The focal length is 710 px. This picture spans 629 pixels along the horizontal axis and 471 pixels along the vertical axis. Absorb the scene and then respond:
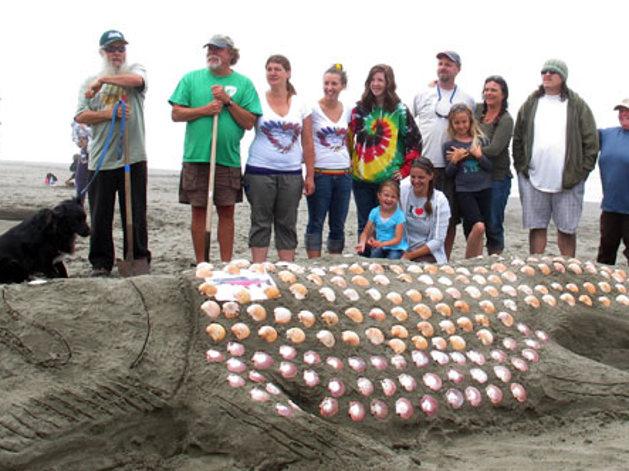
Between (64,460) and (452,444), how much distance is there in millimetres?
1722

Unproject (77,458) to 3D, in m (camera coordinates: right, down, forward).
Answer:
(-0.97, 0.91, 2.96)

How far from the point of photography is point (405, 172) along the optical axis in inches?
258

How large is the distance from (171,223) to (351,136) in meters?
5.78

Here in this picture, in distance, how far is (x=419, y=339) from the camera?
3697 mm

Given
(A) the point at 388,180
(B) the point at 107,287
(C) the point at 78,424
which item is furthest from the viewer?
(A) the point at 388,180

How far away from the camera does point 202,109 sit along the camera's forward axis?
600cm

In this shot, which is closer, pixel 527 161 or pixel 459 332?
pixel 459 332

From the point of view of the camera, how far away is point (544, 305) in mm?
4273

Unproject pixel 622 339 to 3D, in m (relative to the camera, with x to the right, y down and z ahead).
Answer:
(1.93, 0.65, 4.37)

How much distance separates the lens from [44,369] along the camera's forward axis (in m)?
3.08

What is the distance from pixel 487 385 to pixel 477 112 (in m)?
3.73

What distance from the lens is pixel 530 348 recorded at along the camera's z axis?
3908 mm

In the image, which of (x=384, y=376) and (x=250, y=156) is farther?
(x=250, y=156)

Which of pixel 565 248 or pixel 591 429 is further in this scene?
pixel 565 248

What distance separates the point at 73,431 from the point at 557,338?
275 cm

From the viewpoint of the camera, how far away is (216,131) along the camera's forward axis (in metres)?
6.01

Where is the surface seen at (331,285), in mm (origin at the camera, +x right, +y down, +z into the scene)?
(92, 271, 3822)

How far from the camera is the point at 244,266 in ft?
12.3

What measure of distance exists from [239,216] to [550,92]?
7970 mm

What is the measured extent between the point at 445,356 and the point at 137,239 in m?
3.71

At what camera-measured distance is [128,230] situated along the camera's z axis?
6.39 m

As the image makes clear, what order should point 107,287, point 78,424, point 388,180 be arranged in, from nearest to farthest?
point 78,424 → point 107,287 → point 388,180
